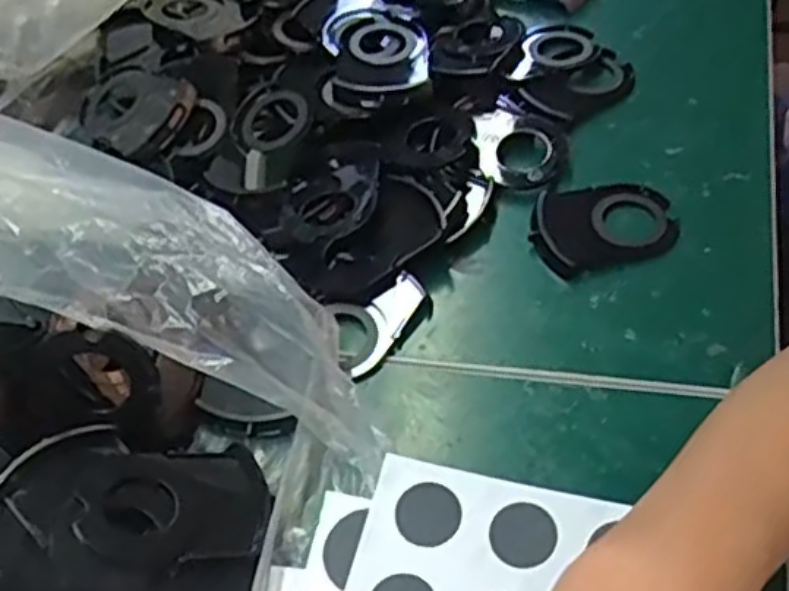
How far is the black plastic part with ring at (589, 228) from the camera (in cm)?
48.2
